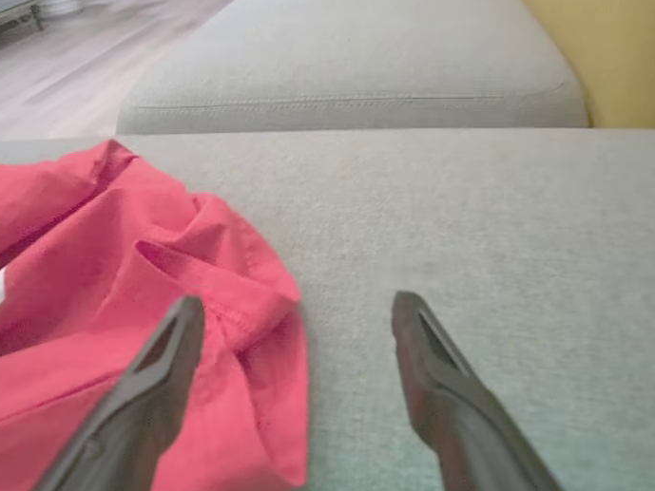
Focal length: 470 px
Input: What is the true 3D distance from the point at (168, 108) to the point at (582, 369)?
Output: roughly 51.8cm
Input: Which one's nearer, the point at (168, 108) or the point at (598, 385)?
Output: The point at (598, 385) is in front.
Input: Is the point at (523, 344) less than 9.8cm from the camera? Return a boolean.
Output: false
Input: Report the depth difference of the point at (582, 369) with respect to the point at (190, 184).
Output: Depth difference is -12.8cm.
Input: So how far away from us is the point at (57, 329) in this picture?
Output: 18.1cm.
